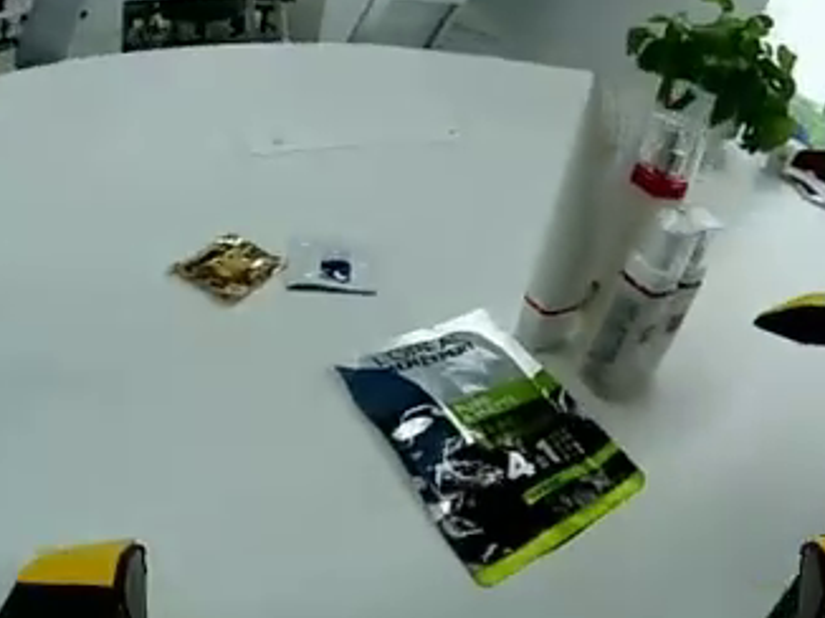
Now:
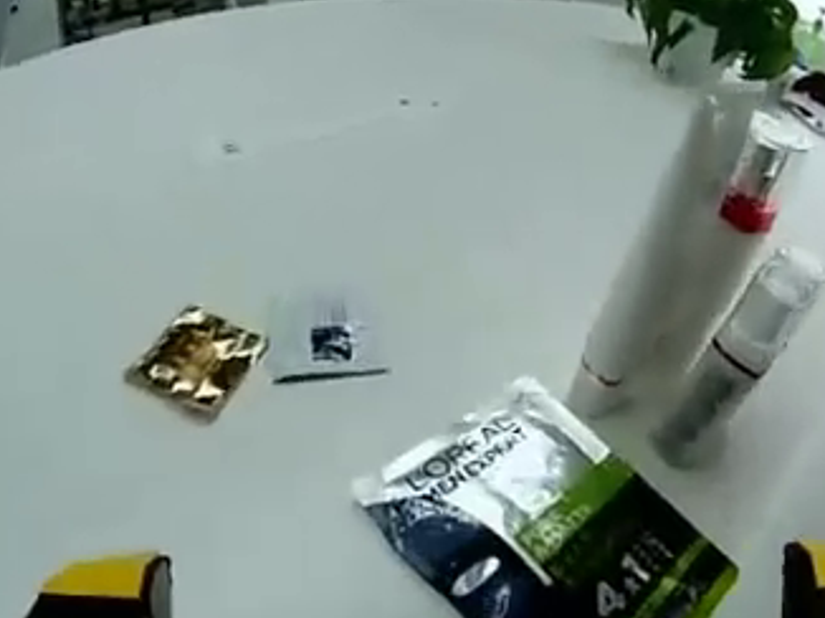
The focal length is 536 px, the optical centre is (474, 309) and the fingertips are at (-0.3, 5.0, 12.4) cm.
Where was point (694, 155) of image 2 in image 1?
[591, 120]
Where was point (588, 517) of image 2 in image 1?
[513, 406]
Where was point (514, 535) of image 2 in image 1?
[450, 405]
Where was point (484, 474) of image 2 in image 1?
[435, 365]
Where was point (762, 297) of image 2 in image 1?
[658, 233]
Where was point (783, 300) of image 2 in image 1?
[673, 233]
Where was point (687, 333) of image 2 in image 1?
[610, 276]
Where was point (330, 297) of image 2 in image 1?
[341, 243]
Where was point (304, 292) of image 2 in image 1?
[322, 237]
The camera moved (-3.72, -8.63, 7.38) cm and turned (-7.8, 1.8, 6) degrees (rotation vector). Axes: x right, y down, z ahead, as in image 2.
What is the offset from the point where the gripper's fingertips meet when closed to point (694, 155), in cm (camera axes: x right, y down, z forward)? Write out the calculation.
Match in image 1: (591, 120)
Lens distortion: too large to triangulate
Depth: about 17.7 cm
Right of the camera: about 8.0 cm
Down from the camera: about -5.6 cm
From the fingertips = (right, down, depth) - fingertips = (8.0, -5.6, 17.7) - (-0.3, 5.0, 12.4) = (8.3, -10.6, 5.3) cm
Would the fingertips close on that exact spot? no
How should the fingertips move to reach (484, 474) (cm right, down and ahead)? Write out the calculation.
Match in image 1: (435, 365)
Lens distortion: small
Corrected for the turn = (435, 365) rotated by (7.8, -1.8, -6) degrees = (421, 297)
Disparity in y = 297 - 474 = -177 px
Pixels from centre = 297 - 309 = -12 px
Depth = (focal length * move down - pixels from centre * move ahead) / disparity = (536 * (-8.63) - (-12) * 7.38) / (-177) = (-4625.68 - (-88.56)) / (-177) = -4537.12 / (-177) = 25.6 cm
Right of the camera: about 0.5 cm
Down from the camera: about 8.2 cm
From the fingertips = (right, down, depth) - fingertips = (0.5, 8.2, 25.6) - (-0.3, 5.0, 12.4) = (0.8, 3.2, 13.2) cm
Would the fingertips close on that exact spot? no
